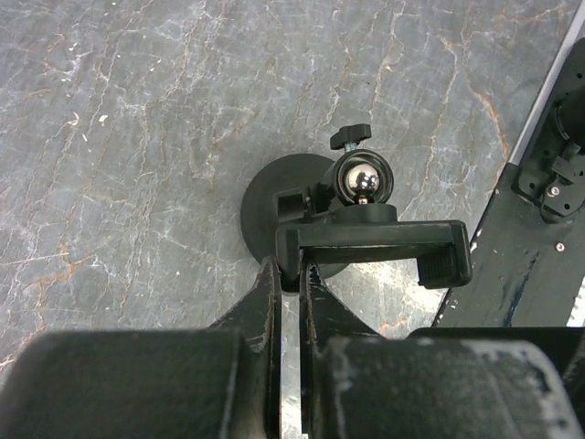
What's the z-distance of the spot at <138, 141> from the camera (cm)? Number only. 32.0
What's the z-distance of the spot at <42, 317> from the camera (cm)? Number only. 28.7
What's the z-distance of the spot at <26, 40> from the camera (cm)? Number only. 32.4
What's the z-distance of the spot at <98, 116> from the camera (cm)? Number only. 32.0
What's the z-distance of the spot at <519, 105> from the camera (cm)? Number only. 37.1
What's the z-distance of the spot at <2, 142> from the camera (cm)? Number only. 30.7
